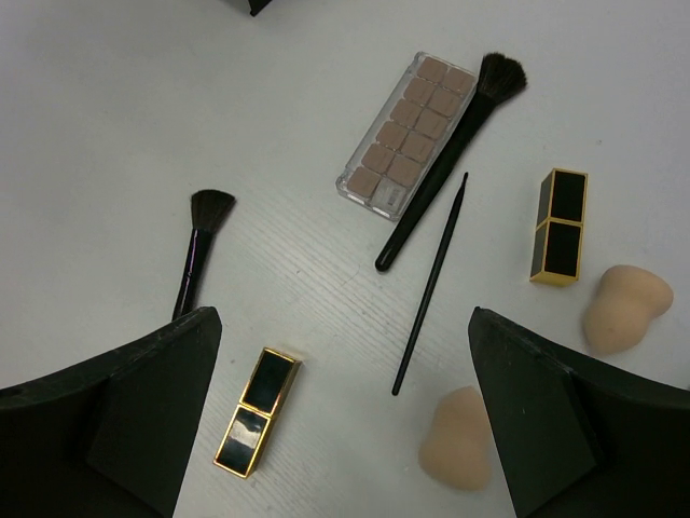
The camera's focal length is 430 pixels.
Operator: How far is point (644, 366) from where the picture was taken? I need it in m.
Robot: 0.262 metres
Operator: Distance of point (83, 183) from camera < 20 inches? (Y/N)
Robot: Y
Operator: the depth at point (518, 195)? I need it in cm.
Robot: 29.7 centimetres
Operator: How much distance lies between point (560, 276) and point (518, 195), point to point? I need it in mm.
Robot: 66 millimetres
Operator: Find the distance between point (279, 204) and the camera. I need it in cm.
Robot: 30.9 centimetres
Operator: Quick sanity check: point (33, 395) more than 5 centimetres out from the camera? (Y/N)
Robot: Y
